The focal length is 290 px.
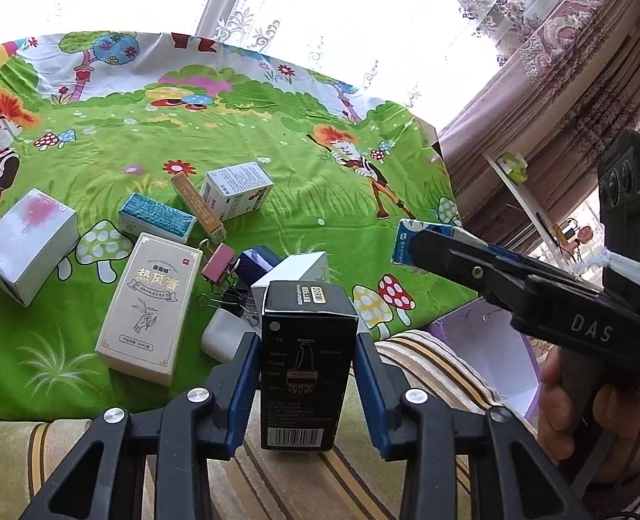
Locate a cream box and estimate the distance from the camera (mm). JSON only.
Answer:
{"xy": [149, 308], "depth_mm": 162}

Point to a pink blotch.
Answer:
(39, 211)

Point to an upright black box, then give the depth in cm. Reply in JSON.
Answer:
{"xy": [308, 362], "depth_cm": 11.6}

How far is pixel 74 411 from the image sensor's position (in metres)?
0.13

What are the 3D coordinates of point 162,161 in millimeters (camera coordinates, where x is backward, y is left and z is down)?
(-303, 189, -120)

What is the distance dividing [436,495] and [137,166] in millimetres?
368

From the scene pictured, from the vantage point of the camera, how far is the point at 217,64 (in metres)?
0.48

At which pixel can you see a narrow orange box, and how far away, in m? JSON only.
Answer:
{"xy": [199, 208], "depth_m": 0.254}

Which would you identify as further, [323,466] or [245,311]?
[245,311]

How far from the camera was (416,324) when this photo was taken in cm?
35.8

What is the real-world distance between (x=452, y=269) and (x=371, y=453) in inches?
4.71

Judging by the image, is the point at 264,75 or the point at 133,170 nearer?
the point at 133,170

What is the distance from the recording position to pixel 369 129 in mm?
622

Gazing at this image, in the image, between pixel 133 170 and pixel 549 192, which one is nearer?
pixel 133 170

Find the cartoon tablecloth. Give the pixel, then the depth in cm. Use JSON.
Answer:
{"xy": [263, 125], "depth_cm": 45.0}

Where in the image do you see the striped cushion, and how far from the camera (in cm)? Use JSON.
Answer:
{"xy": [310, 495], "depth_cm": 11.9}

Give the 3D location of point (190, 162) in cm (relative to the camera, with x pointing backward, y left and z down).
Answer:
(-32.5, 16.0, -12.1)

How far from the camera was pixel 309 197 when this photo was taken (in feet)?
1.28

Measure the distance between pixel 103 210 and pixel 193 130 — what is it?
199 mm

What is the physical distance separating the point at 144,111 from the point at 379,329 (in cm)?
44.7

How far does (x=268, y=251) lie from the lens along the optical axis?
27.3cm

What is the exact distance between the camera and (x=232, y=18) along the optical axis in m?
0.47

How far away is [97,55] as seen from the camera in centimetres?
31.3
